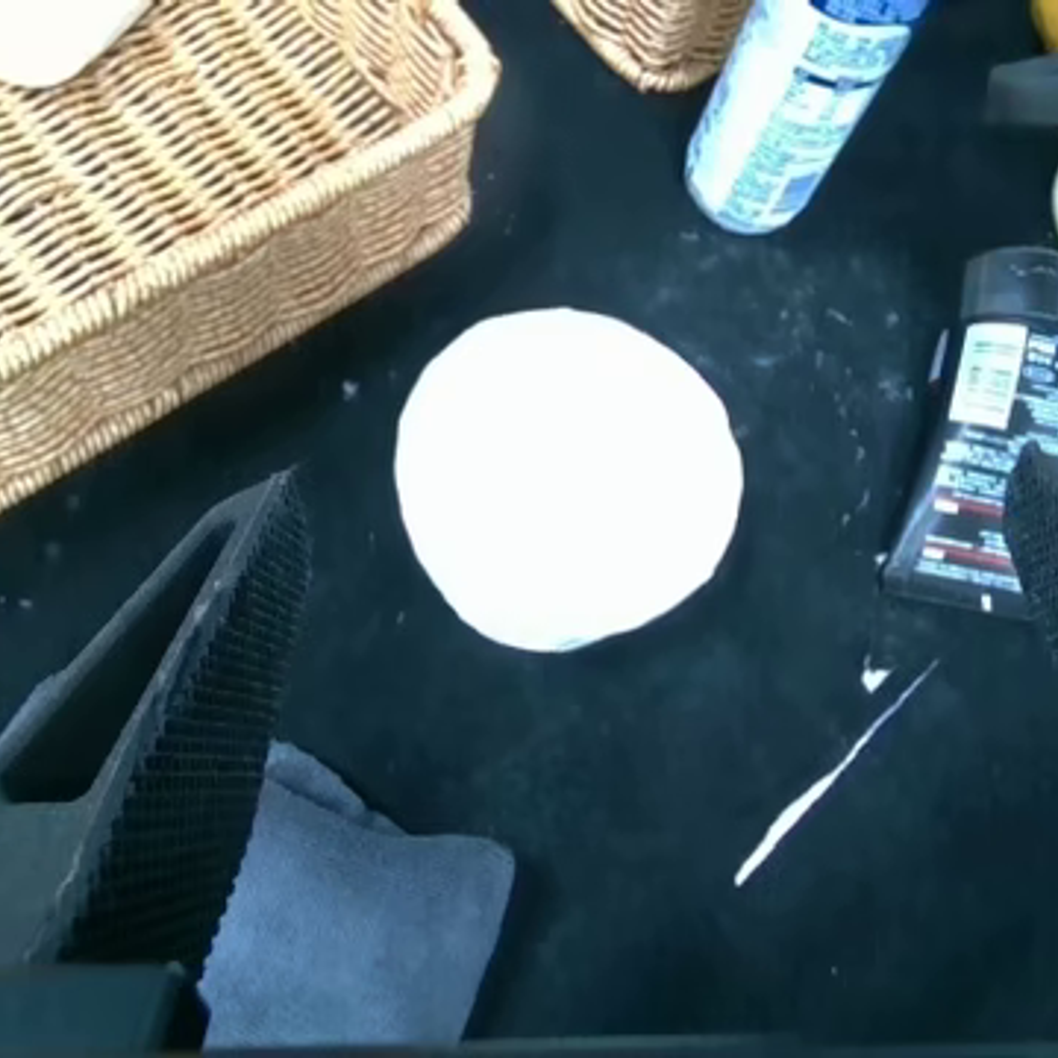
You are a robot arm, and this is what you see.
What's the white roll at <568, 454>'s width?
0.104m.

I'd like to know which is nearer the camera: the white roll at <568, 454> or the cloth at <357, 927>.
The cloth.

